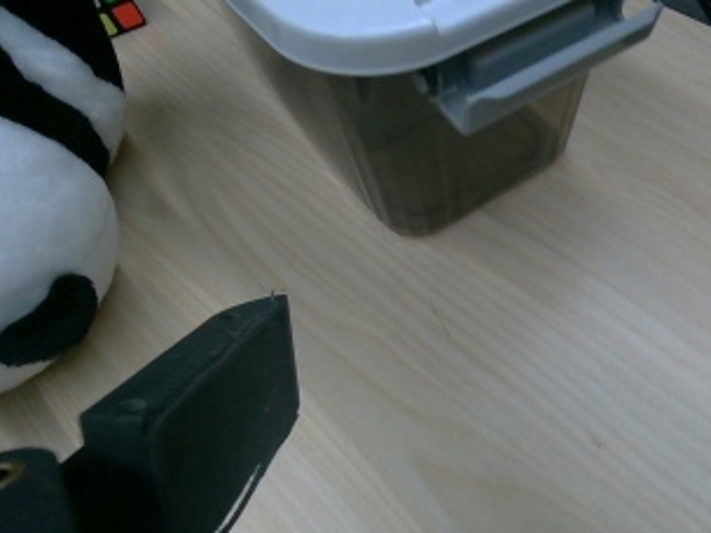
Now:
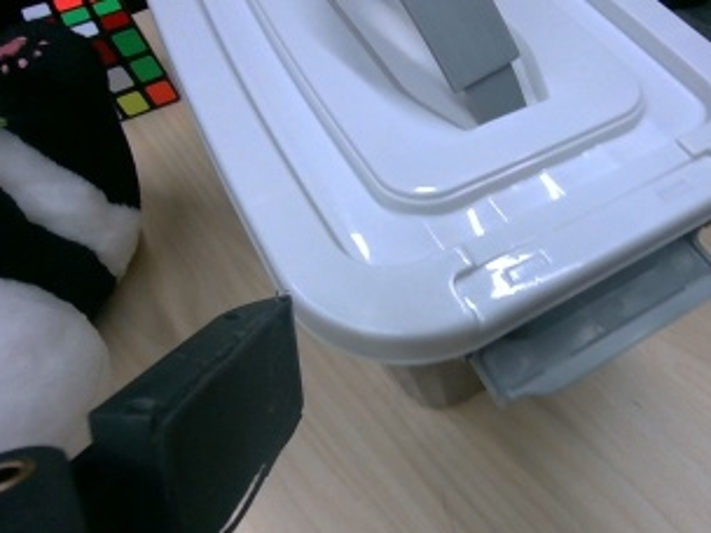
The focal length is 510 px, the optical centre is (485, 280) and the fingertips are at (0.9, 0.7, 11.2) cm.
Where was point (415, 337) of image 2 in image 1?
[380, 40]
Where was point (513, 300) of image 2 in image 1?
[464, 13]
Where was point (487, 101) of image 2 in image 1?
out of view
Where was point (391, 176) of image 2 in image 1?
out of view
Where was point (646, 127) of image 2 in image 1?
out of view
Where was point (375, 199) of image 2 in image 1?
out of view
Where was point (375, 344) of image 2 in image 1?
[347, 48]
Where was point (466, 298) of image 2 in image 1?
[427, 13]
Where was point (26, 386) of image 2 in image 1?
[46, 200]
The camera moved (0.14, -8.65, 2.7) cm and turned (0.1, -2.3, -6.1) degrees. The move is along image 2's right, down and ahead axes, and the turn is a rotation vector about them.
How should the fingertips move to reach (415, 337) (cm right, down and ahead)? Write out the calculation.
In image 1: (380, 40)
Lens distortion: small
With the camera's turn undone = (380, 40) rotated by (-0.1, 2.3, 6.1) degrees = (427, 34)
Disparity in y = 34 - 337 = -303 px
Pixels from centre = 34 - 280 = -246 px
Depth = (focal length × move down - pixels from centre × move ahead) / disparity = (510 × (-8.65) - (-246) × 2.7) / (-303) = (-4411.5 - (-664.2)) / (-303) = -3747.3 / (-303) = 12.4 cm
Right of the camera = (x - centre x) × depth / focal length = (415 - 485) × 12.4 / 510 = -1.7 cm
Down from the camera = (y - centre y) × depth / focal length = (337 - 280) × 12.4 / 510 = 1.4 cm
Offset = (right, down, depth) - fingertips = (-1.7, 1.4, 12.4) - (0.9, 0.7, 11.2) = (-2.6, 0.7, 1.2) cm
Between the fingers? maybe
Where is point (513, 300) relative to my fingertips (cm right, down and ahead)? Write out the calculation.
In image 1: (464, 13)
Lens distortion: small
With the camera's turn undone = (464, 13) rotated by (-0.1, 2.3, 6.1) degrees = (513, 14)
Disparity in y = 14 - 300 = -286 px
Pixels from centre = 14 - 280 = -266 px
Depth = (focal length × move down - pixels from centre × move ahead) / disparity = (510 × (-8.65) - (-266) × 2.7) / (-286) = (-4411.5 - (-718.2)) / (-286) = -3693.3 / (-286) = 12.9 cm
Right of the camera = (x - centre x) × depth / focal length = (513 - 485) × 12.9 / 510 = 0.7 cm
Down from the camera = (y - centre y) × depth / focal length = (300 - 280) × 12.9 / 510 = 0.5 cm
Offset = (right, down, depth) - fingertips = (0.7, 0.5, 12.9) - (0.9, 0.7, 11.2) = (-0.2, -0.2, 1.7) cm
Between the fingers? no
